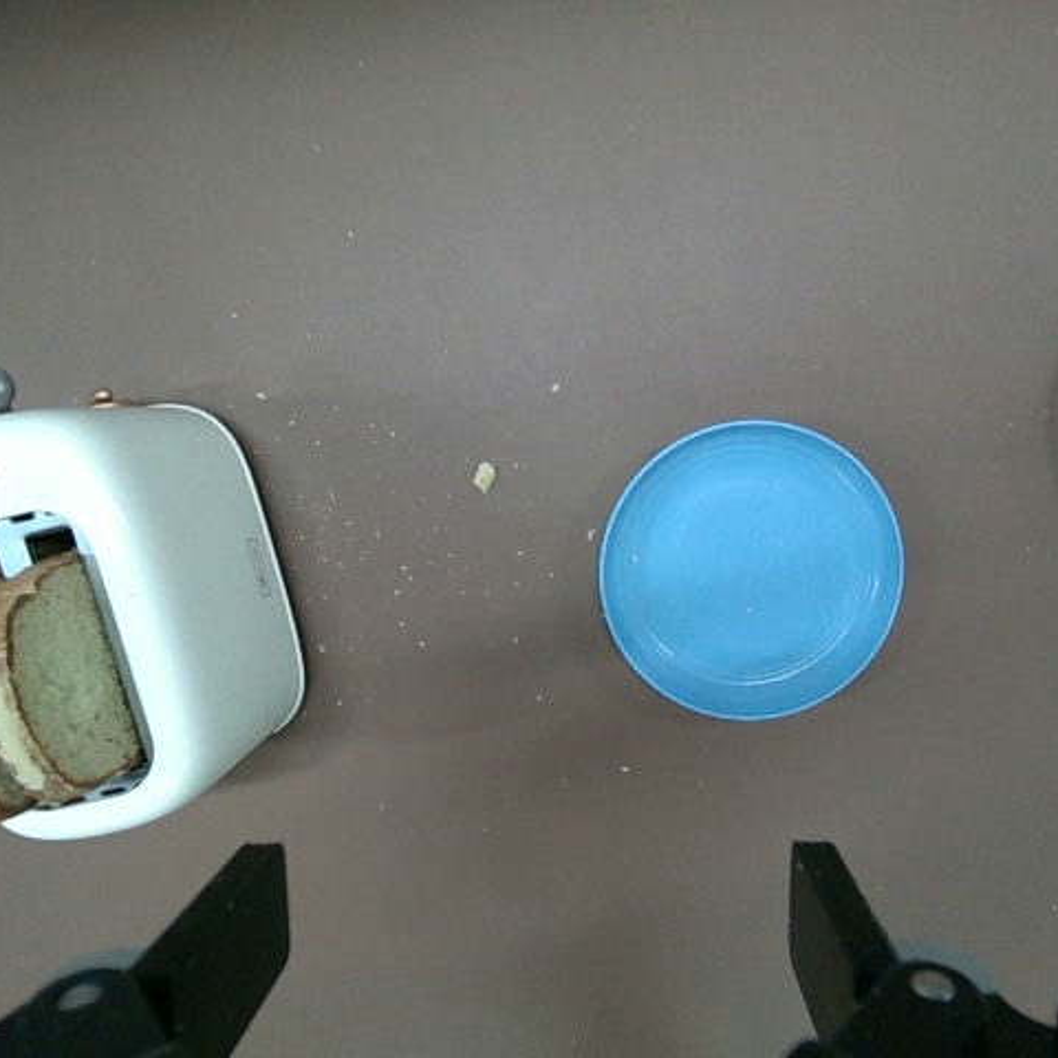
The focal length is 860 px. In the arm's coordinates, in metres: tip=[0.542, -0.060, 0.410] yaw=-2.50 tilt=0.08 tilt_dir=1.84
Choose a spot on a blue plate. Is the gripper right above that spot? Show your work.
Blue plate: pixel (752, 541)
Spot straight below the gripper: (599, 527)
Gap right in the image ≈ 0.101 m
Gap up in the image ≈ -0.010 m
Image right, in the arm's axes = (cos(yaw), sin(yaw)) = (cos(-2.50), sin(-2.50)) = (-0.801, -0.598)
Image up, in the arm's axes = (-sin(yaw), cos(yaw)) = (0.598, -0.801)
Move = gap right · image right + gap up · image up = 0.101 · (-0.801, -0.598) + (-0.010) · (0.598, -0.801) = (-0.087, -0.052) m
Target = tip + move = (0.542, -0.060) + (-0.087, -0.052) = (0.455, -0.112) m
Distance to move = √((-0.087)² + (-0.052)²) = 0.101 m
Lined up (within 0.02 m)? 0.101 ≥ 0.02, so no
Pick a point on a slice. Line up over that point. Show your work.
Slice: pixel (38, 655)
Spot straight below the gripper: (599, 527)
Gap right in the image ≈ -0.248 m
Gap up in the image ≈ -0.022 m
Image right, in the arm's axes = (cos(yaw), sin(yaw)) = (cos(-2.50), sin(-2.50)) = (-0.801, -0.598)
Image up, in the arm's axes = (-sin(yaw), cos(yaw)) = (0.598, -0.801)
Move = gap right · image right + gap up · image up = -0.248 · (-0.801, -0.598) + (-0.022) · (0.598, -0.801) = (0.185, 0.166) m
Target = tip + move = (0.542, -0.060) + (0.185, 0.166) = (0.727, 0.106) m
Distance to move = √(0.185² + 0.166²) = 0.249 m
Lined up to begin with (within 0.02 m)? 0.249 ≥ 0.02, so no
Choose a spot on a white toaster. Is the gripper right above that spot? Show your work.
White toaster: pixel (144, 486)
Spot straight below the gripper: (599, 527)
Gap right in the image ≈ -0.230 m
Gap up in the image ≈ 0.047 m
Image right, in the arm's axes = (cos(yaw), sin(yaw)) = (cos(-2.50), sin(-2.50)) = (-0.801, -0.598)
Image up, in the arm's axes = (-sin(yaw), cos(yaw)) = (0.598, -0.801)
Move = gap right · image right + gap up · image up = -0.230 · (-0.801, -0.598) + 0.047 · (0.598, -0.801) = (0.212, 0.100) m
Target = tip + move = (0.542, -0.060) + (0.212, 0.100) = (0.754, 0.040) m
Distance to move = √(0.212² + 0.100²) = 0.234 m
Lined up (within 0.02 m)? 0.234 ≥ 0.02, so no
